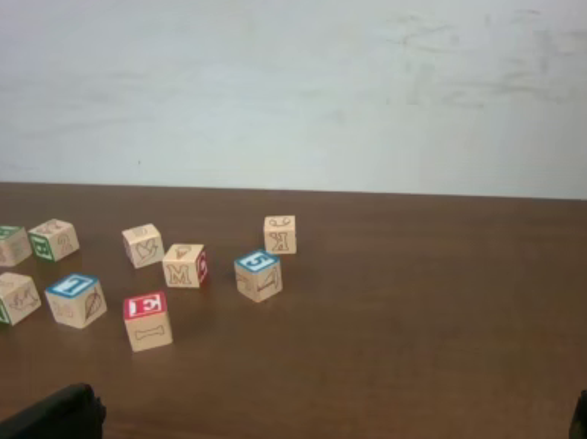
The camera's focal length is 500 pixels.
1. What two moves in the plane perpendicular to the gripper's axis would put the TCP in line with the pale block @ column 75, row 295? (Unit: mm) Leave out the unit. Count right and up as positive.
-207, -138
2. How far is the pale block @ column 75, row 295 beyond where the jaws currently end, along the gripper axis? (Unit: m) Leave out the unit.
0.261
